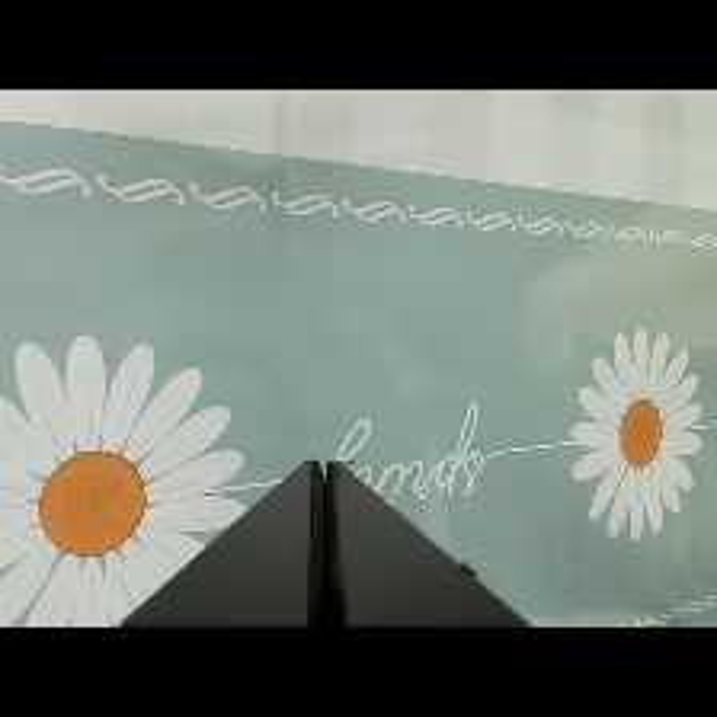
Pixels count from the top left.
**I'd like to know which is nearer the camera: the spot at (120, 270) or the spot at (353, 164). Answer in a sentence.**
In this photo, of the spot at (120, 270) and the spot at (353, 164), the one closer to the camera is the spot at (120, 270).

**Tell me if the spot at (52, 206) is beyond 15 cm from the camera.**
yes

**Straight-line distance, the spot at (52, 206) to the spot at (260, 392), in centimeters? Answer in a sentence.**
The spot at (52, 206) and the spot at (260, 392) sit about 10.5 cm from each other.

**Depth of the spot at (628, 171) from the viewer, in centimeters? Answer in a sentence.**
The spot at (628, 171) appears at a camera distance of 42.9 cm.

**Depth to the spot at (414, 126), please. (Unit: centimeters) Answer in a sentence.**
Looking through the camera, the spot at (414, 126) is about 34.8 cm away.

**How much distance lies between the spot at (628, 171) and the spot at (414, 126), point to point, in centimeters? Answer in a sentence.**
The spot at (628, 171) and the spot at (414, 126) sit about 15.1 cm from each other.

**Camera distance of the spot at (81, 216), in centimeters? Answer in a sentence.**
In this image, the depth of the spot at (81, 216) is roughly 27.1 cm.

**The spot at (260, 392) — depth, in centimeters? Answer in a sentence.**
The spot at (260, 392) is at a depth of 31.2 cm.

